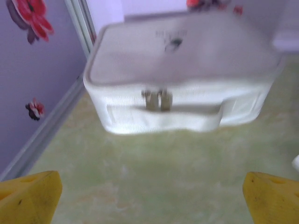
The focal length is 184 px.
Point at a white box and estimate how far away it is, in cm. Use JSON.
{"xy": [182, 79], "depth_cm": 21.1}
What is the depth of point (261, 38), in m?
0.257
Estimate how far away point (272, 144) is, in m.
0.239
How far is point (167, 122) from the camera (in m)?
0.237
